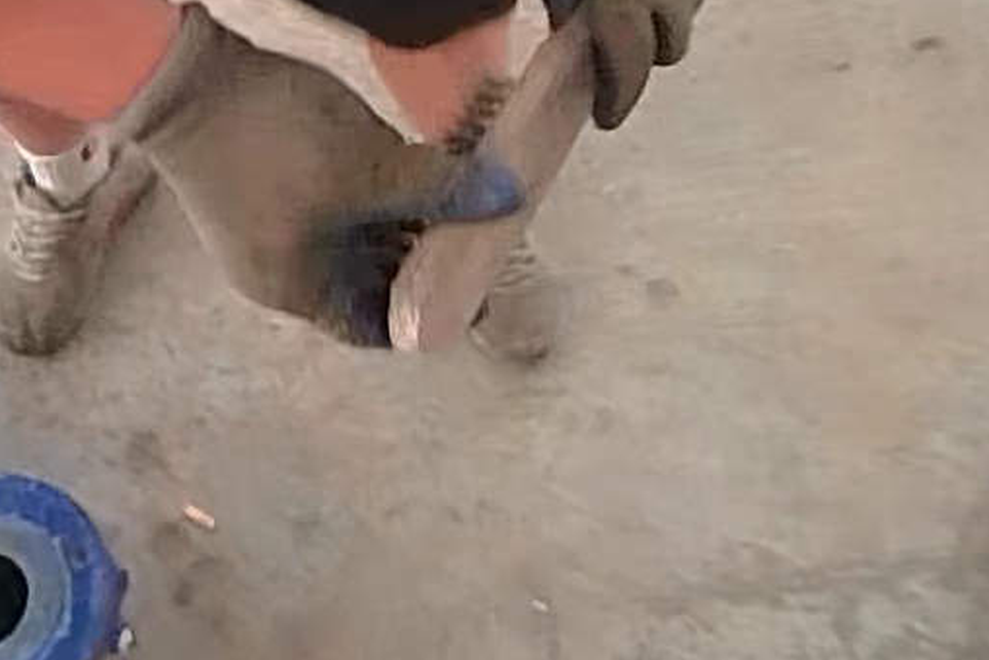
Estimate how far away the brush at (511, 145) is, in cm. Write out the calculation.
Edge pixels: (579, 18), (517, 360)
True size parallel to the image plane ≈ 14.3 cm
Apparent size = √((579 − 517)² + (360 − 18)²) = 348 px
Focal length ≈ 1140 px
Distance = focal length × true size / apparent size = 1140 × 14.3 / 348 = 46.8 cm
